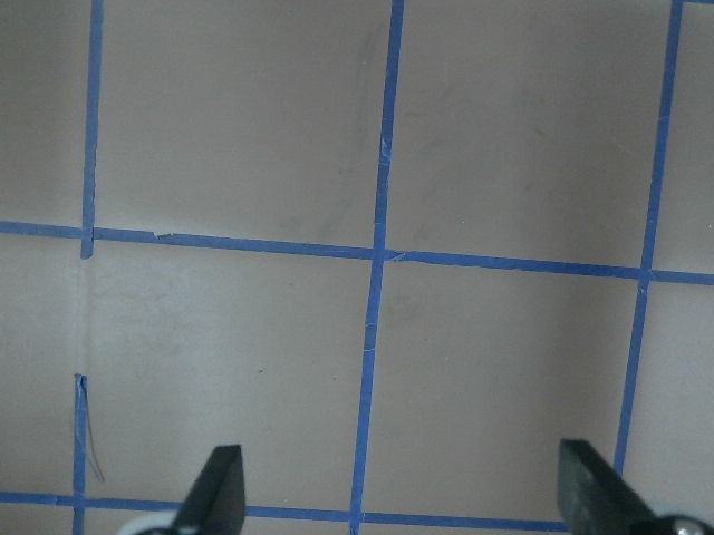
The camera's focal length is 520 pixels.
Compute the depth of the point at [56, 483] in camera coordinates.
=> The depth is 453 millimetres.
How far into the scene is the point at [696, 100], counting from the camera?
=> The camera is 443 millimetres from the point at [696, 100].
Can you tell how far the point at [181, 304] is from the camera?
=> Depth: 443 millimetres.
